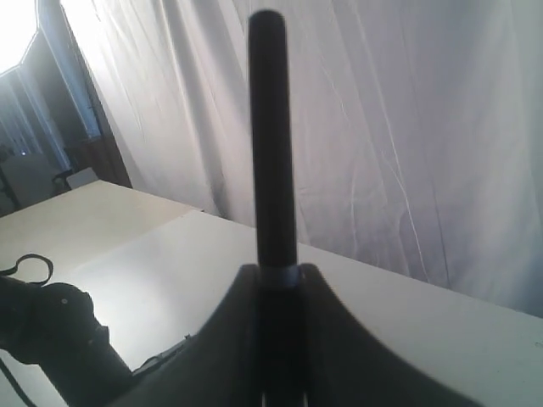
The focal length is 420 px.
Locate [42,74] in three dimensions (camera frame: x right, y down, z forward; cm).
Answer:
(-161.0, -78.8, 298.6)

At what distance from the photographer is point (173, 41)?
4.050 ft

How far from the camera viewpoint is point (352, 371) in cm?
6.7

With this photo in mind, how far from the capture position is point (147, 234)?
125.3 cm

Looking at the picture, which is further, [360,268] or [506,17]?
[360,268]

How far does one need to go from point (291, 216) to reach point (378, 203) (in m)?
0.69

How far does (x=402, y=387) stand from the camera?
0.202ft

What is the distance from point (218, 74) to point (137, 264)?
1.715ft

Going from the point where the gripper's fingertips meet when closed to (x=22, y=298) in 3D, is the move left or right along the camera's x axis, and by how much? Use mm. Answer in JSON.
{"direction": "left", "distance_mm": 233}

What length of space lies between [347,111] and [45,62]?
288.1 centimetres

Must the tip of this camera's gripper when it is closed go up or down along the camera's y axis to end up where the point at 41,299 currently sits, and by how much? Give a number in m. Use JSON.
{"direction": "down", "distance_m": 0.074}

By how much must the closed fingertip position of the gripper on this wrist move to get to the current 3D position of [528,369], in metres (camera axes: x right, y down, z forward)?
(0.260, 0.153, 0.308)

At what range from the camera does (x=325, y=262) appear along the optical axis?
76.2 centimetres

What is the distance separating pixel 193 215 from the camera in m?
1.29

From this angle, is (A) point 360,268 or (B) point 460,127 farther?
(A) point 360,268

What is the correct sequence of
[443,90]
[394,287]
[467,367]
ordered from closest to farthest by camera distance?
[467,367] → [443,90] → [394,287]

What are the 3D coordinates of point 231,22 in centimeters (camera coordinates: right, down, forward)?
(-8.7, -36.0, 92.7)

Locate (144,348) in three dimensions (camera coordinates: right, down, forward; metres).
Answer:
(-0.201, 0.260, 0.673)

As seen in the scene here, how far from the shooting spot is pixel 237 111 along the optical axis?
1076 millimetres

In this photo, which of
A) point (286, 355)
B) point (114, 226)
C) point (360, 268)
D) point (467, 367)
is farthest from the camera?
point (114, 226)

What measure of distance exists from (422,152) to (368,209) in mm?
190

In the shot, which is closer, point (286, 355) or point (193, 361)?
point (193, 361)

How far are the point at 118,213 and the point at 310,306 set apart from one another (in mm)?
1660

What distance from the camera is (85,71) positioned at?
2402 millimetres

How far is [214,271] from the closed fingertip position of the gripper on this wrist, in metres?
0.77

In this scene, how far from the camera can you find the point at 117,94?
2.04m

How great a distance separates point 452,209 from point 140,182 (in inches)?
80.37
